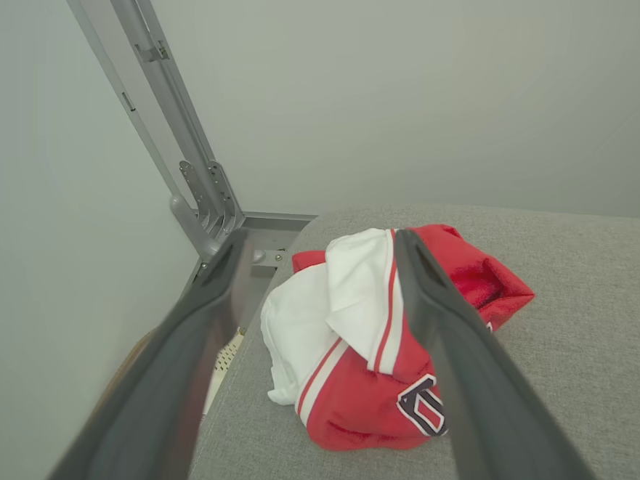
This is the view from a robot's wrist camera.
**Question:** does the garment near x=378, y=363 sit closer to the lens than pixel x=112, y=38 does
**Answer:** yep

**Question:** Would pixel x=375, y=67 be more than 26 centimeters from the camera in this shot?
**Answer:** yep

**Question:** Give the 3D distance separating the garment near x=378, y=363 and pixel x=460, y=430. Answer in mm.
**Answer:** 155

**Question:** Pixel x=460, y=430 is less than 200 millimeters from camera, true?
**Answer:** yep

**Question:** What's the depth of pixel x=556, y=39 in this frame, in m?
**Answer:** 0.45

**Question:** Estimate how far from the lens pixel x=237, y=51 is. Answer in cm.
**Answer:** 53

